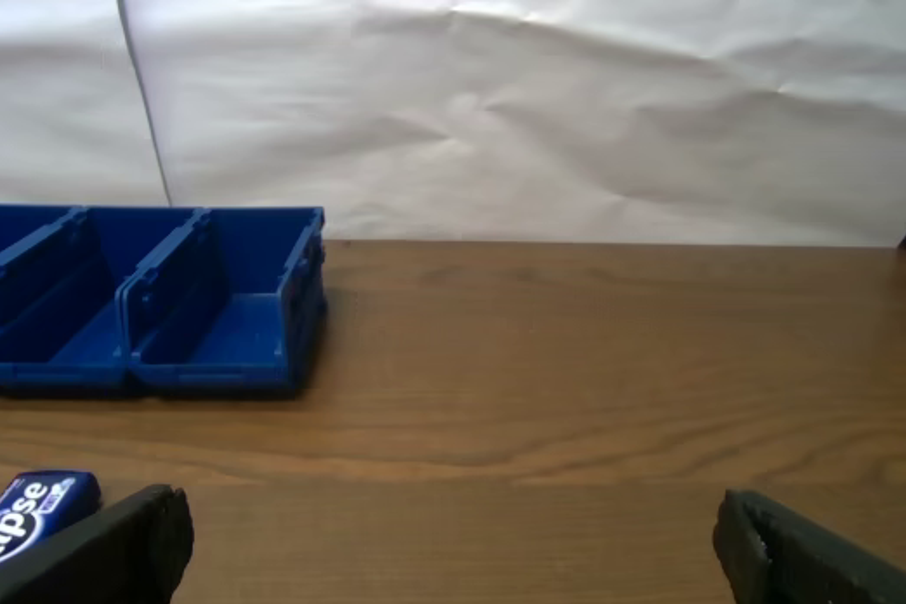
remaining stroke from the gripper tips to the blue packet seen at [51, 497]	12.3 centimetres
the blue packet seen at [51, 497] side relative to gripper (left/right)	left
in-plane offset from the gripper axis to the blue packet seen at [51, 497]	left by 20.1 centimetres and down by 13.3 centimetres
